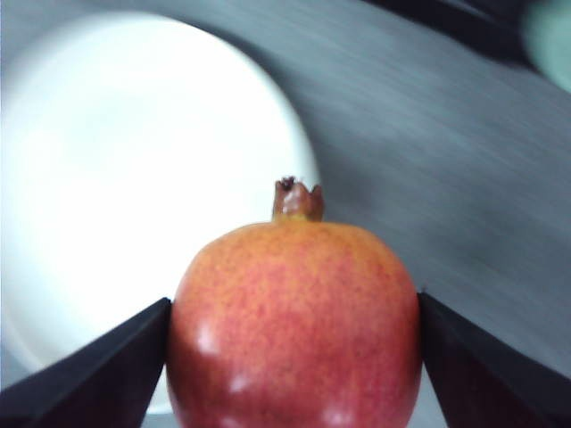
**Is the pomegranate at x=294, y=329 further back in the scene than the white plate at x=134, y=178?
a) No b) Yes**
a

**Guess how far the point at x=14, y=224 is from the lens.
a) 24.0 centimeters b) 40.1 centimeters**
a

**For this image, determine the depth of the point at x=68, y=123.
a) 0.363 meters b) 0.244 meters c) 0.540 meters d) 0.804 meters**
b

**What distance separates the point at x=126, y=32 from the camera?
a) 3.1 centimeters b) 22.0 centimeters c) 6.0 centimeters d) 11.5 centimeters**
b

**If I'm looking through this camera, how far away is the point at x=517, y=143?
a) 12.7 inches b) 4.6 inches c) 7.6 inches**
c

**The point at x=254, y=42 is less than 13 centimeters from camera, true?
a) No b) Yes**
a

